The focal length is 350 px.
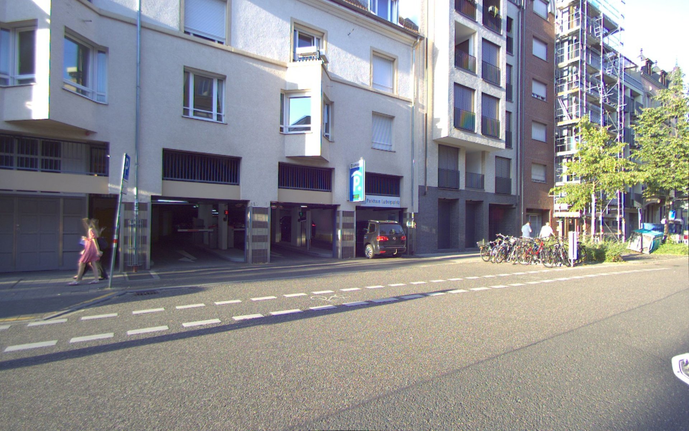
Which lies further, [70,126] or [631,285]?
[70,126]

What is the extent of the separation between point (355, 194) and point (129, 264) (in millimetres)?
8459

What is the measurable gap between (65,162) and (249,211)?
19.0ft

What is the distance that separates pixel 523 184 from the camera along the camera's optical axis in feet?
77.2

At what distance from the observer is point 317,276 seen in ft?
33.3

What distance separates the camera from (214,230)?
17.5 m

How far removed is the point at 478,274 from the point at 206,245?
12.8 metres

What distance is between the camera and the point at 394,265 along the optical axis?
13.0 meters

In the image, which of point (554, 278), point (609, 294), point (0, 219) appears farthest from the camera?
point (0, 219)

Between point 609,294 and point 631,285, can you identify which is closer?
point 609,294

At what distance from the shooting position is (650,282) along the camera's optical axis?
8.82 meters

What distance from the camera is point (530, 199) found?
2412 centimetres

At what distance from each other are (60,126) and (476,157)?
1969 cm

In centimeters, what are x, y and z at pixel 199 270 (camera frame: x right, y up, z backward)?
(-449, -153, -1075)

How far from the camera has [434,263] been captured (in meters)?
13.3

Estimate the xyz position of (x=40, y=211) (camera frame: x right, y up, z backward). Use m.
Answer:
(-9.40, 0.21, -10.83)

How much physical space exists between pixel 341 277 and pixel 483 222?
13.9 meters

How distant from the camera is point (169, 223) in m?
36.7

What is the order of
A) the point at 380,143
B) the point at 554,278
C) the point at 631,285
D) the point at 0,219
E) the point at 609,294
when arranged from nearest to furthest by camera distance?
the point at 609,294
the point at 631,285
the point at 554,278
the point at 0,219
the point at 380,143

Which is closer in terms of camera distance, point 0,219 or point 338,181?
point 0,219

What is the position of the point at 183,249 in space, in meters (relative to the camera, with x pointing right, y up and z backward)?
(-7.79, -1.42, -16.78)

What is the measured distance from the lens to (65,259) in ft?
36.6

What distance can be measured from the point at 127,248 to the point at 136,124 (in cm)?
372
